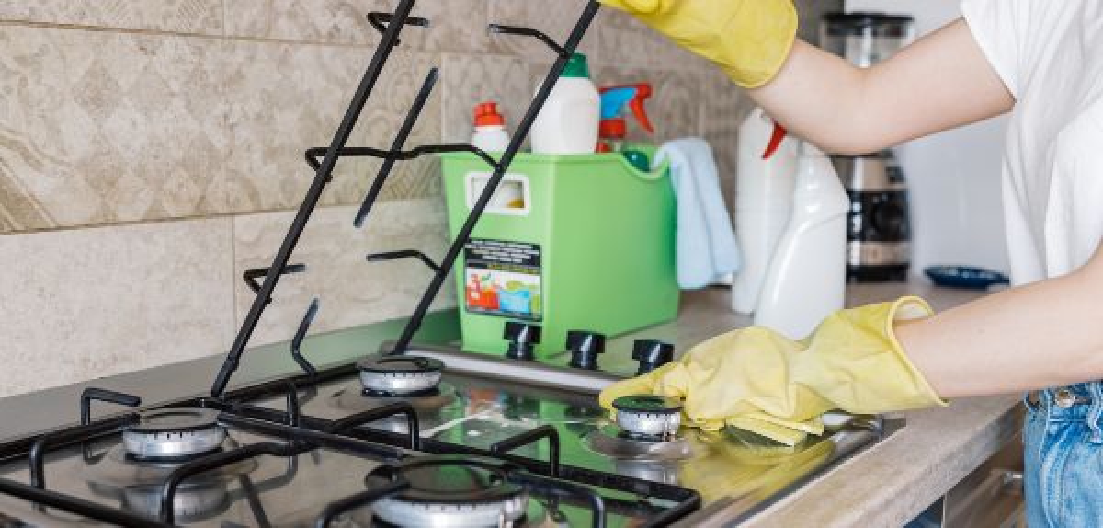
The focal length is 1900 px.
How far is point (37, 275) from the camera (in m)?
1.585
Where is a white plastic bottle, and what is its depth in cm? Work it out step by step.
Pixel: (760, 203)
Edges: (749, 311), (765, 113)
Size in the image = sqrt((765 - 749)^2 + (311 - 113)^2) = 199 px
Actual size ≈ 22.3 cm
Distance from the camera = focal length * actual size / size in the image = 1900 * 22.3 / 199 = 212.9 cm
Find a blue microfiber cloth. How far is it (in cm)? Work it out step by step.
Pixel: (699, 214)
Edges: (686, 138), (712, 282)
Size in the image = sqrt((712 - 686)^2 + (282 - 138)^2) = 146 px
Actual size ≈ 15.6 cm
Distance from the camera = focal length * actual size / size in the image = 1900 * 15.6 / 146 = 203.0 cm
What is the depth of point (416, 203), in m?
1.924
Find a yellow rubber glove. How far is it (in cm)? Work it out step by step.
Pixel: (793, 374)
Edges: (602, 403), (907, 359)
Size in the image = sqrt((907 - 602)^2 + (403 - 359)^2) = 308 px
Actual size ≈ 25.9 cm
Distance from the camera = focal length * actual size / size in the image = 1900 * 25.9 / 308 = 159.8 cm
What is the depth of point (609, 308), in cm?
196.1
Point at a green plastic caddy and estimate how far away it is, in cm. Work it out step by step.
Pixel: (563, 247)
Edges: (456, 260), (673, 243)
Size in the image = sqrt((673 - 456)^2 + (260 - 243)^2) = 218 px
Actual size ≈ 21.7 cm
Distance from the camera = focal length * actual size / size in the image = 1900 * 21.7 / 218 = 189.1 cm
